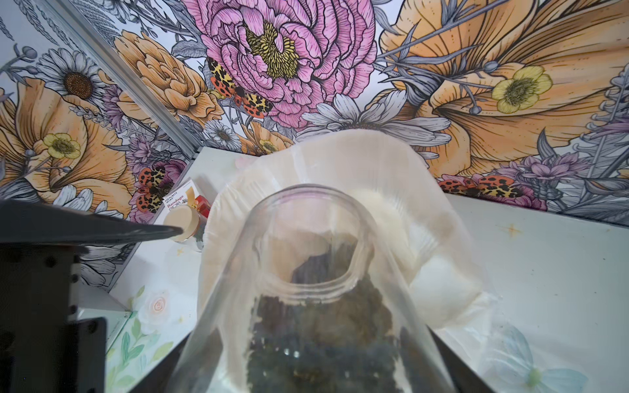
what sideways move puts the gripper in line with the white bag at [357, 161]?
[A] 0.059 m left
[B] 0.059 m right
B
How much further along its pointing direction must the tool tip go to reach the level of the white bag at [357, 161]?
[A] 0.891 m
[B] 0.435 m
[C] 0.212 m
C
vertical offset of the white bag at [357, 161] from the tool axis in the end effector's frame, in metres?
0.009 m up.
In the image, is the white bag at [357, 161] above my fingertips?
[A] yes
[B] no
A
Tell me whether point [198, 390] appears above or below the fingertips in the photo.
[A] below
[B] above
A
